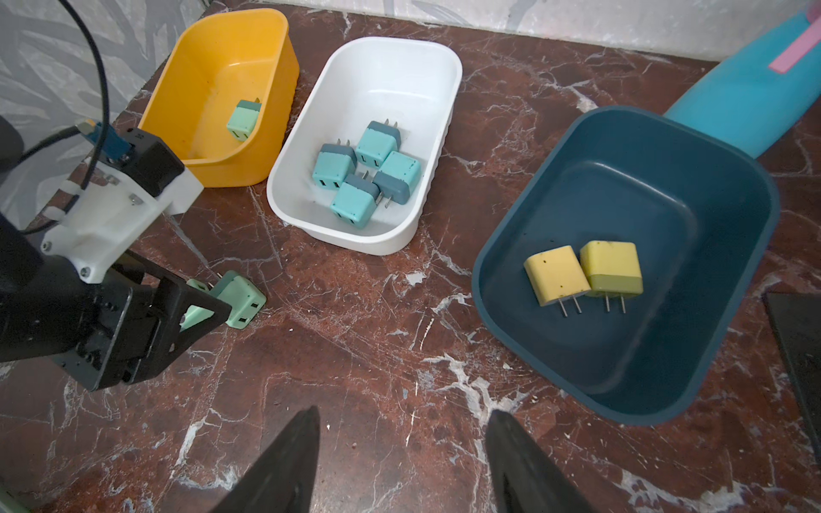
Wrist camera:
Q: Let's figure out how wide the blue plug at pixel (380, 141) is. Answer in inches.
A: 1.7 inches
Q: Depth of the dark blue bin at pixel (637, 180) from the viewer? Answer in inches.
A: 12.1 inches
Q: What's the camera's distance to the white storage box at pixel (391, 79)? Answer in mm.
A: 386 millimeters
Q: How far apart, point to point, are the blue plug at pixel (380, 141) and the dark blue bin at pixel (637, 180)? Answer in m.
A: 0.284 meters
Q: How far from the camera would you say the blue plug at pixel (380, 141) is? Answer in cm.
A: 34.3 centimeters
